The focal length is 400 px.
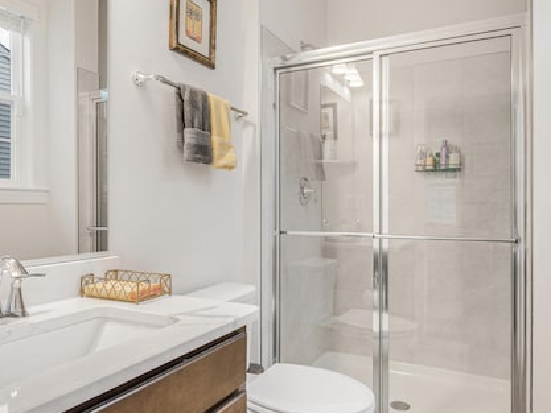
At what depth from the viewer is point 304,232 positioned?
7.38 feet

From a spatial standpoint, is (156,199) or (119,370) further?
(156,199)

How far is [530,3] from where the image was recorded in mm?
1603

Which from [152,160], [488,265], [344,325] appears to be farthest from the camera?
[344,325]

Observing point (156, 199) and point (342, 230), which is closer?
point (156, 199)

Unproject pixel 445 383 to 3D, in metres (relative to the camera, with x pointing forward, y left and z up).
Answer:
(2.17, -0.94, -0.98)

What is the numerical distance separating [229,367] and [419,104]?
1646 millimetres

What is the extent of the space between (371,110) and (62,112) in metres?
1.42

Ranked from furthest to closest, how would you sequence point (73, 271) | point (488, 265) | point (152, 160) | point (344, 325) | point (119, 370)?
point (344, 325), point (488, 265), point (152, 160), point (73, 271), point (119, 370)

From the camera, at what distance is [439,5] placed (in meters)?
2.57

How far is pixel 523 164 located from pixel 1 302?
1.92 metres

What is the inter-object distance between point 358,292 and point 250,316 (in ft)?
4.19

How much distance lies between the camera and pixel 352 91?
7.00 ft

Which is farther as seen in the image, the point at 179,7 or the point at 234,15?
the point at 234,15

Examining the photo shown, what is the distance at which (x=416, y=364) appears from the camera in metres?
2.18

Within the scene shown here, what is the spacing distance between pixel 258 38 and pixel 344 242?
1.16m

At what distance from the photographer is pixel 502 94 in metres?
1.84

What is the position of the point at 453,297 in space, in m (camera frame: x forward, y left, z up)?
(2.17, -0.99, -0.51)

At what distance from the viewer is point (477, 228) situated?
192 centimetres

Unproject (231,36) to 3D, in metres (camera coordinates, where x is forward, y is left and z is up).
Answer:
(2.00, 0.21, 0.84)

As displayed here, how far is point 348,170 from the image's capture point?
217 cm

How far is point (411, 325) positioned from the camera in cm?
220

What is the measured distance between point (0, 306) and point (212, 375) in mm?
531
